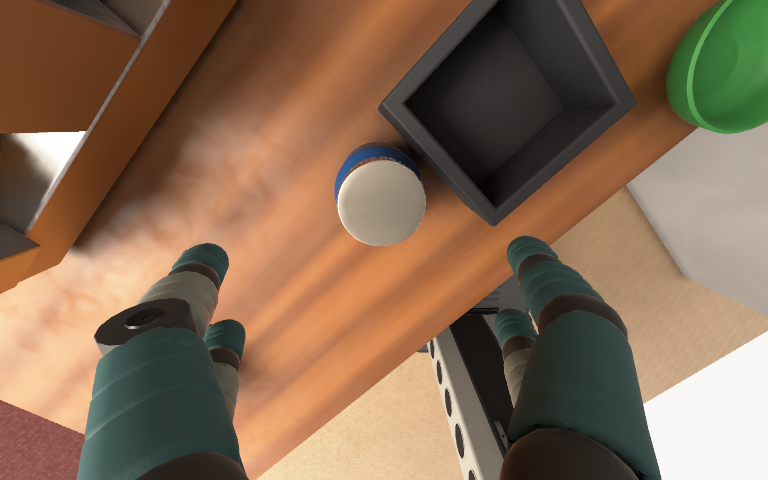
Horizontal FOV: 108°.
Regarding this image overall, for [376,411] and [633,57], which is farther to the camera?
[376,411]

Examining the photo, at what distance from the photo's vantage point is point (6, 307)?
0.807ft

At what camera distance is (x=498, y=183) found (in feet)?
0.628

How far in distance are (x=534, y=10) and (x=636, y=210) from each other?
1.227 meters

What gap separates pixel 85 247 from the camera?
230 millimetres

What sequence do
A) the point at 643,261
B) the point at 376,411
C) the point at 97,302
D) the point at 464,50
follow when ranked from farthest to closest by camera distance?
the point at 376,411 → the point at 643,261 → the point at 97,302 → the point at 464,50

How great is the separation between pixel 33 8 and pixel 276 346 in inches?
10.25

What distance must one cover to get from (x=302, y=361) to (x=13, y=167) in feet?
0.798

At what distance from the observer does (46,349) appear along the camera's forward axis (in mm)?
265

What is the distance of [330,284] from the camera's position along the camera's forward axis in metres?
0.256

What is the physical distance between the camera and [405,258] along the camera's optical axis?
25.1cm

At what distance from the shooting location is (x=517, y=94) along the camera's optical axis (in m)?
0.189

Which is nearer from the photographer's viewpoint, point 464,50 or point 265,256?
point 464,50

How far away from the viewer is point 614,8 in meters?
0.189

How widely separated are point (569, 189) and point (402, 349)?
0.213 metres

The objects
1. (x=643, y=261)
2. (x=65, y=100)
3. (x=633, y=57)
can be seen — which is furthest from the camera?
(x=643, y=261)

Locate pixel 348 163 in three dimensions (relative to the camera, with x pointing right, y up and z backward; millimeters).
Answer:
(-21, 45, -165)

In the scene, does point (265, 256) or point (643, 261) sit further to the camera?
point (643, 261)

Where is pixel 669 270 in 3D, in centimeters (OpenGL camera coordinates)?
(116.1, -12.4, -114.6)

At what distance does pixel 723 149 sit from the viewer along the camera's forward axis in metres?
0.603

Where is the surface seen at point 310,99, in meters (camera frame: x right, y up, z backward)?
(-0.052, 0.099, -0.199)

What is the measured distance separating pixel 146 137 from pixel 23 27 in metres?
0.119

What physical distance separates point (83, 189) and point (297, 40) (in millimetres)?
168
